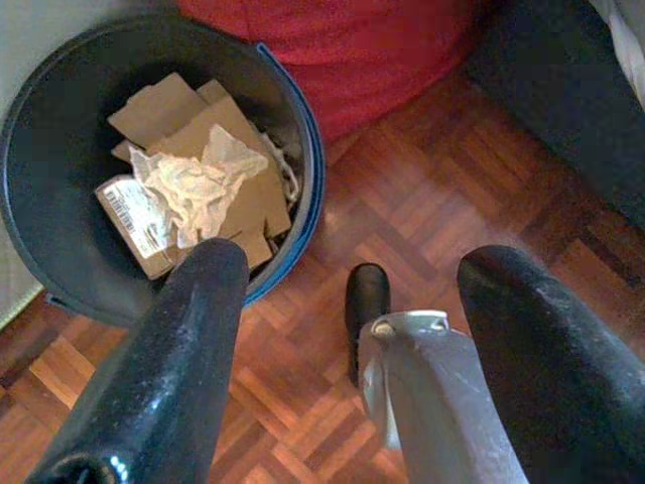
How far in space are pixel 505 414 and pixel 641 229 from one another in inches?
29.41

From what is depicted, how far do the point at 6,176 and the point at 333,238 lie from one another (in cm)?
41.9

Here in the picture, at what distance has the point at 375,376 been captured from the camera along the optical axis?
1.096 feet

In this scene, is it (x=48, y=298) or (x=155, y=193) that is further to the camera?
(x=155, y=193)

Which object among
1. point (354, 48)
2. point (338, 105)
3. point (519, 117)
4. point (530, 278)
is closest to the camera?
point (530, 278)

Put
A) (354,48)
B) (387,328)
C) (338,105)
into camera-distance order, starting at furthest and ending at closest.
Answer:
(338,105) > (354,48) > (387,328)

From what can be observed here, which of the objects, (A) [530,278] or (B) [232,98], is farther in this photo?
(B) [232,98]

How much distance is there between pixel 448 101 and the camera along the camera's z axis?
66.5 centimetres

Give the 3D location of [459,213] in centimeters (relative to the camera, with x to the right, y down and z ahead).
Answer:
(22.0, -4.7, 65.5)

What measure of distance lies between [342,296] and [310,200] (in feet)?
0.871

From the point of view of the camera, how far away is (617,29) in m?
0.408

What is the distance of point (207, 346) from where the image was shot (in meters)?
0.066

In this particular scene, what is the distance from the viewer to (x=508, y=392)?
8.2 centimetres

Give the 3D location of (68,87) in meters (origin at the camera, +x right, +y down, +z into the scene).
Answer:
(-0.251, -0.153, 0.398)

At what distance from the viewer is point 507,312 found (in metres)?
0.080

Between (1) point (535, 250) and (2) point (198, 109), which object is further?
(1) point (535, 250)

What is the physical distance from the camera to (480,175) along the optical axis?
65.9cm

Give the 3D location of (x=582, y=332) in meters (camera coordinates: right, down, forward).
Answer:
(0.042, 0.015, 0.065)

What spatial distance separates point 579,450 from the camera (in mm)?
60

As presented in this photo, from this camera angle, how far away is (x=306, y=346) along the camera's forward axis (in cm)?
64.5

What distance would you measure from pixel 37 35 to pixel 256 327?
1.483ft

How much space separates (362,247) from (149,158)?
334 mm

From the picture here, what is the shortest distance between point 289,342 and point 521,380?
1.938 feet
